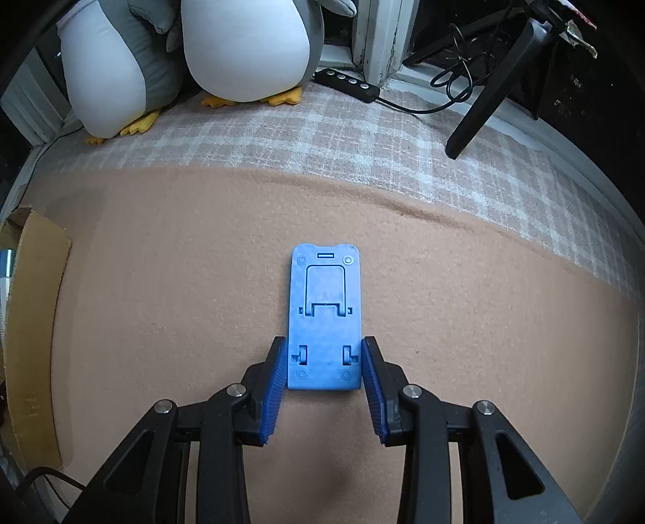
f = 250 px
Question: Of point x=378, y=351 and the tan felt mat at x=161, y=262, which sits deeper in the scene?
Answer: tan felt mat at x=161, y=262

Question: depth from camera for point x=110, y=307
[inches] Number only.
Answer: 5.2

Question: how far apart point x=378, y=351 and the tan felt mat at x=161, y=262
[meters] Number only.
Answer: 0.146

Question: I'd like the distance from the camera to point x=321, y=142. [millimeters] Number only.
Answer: 172

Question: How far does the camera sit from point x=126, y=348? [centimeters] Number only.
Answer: 12.6

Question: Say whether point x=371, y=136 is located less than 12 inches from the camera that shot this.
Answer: yes

